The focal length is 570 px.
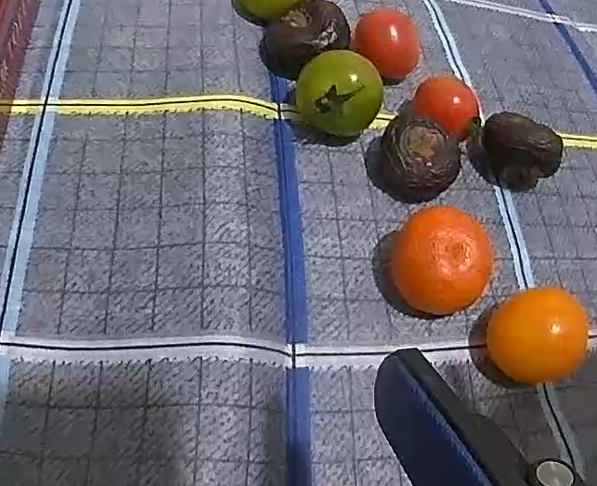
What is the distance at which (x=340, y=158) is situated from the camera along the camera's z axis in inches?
9.44

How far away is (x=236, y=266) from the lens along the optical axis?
0.20m

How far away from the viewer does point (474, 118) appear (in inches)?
9.40

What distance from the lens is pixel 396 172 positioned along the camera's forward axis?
0.736 ft

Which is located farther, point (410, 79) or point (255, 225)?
point (410, 79)

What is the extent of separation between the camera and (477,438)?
0.09 m

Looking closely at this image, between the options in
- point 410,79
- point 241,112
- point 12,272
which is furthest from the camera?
point 410,79

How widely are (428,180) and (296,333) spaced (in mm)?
81

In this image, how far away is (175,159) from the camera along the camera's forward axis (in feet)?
0.72

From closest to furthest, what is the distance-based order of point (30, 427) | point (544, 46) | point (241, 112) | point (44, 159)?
point (30, 427)
point (44, 159)
point (241, 112)
point (544, 46)

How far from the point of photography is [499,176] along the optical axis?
0.819 feet

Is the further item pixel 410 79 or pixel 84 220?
pixel 410 79

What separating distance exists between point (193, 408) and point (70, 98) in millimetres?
143

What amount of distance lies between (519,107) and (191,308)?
206 mm

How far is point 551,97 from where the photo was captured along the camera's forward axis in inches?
11.75

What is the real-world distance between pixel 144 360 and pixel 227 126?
0.10m

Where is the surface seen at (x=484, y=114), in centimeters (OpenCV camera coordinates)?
(9.7, -6.1, 27.5)

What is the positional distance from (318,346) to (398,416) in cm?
8.8

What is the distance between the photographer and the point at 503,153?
0.24 m

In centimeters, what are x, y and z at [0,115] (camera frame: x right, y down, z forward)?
(-11.7, -5.0, 19.9)

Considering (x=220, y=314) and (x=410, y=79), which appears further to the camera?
(x=410, y=79)

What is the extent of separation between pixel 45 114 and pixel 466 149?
0.19m

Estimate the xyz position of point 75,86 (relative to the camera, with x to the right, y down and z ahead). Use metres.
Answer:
(-0.096, -0.069, 0.229)
